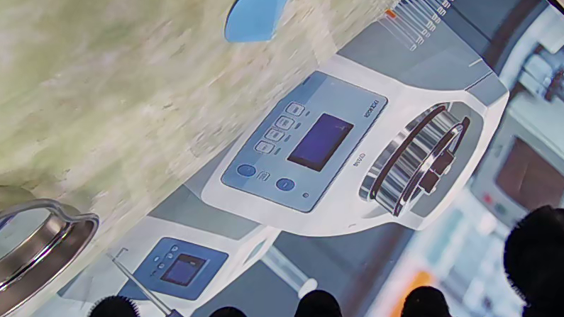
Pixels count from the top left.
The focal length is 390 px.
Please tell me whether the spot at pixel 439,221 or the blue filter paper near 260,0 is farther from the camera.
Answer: The spot at pixel 439,221 sits farther back.
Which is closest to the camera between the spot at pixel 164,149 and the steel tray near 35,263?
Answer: Pretty sure it's the steel tray near 35,263.
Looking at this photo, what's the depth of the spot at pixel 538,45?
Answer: Roughly 1037 mm.
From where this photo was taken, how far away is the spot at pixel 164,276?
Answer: 565 mm or so.
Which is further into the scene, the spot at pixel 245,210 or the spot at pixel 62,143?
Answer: My answer is the spot at pixel 245,210.
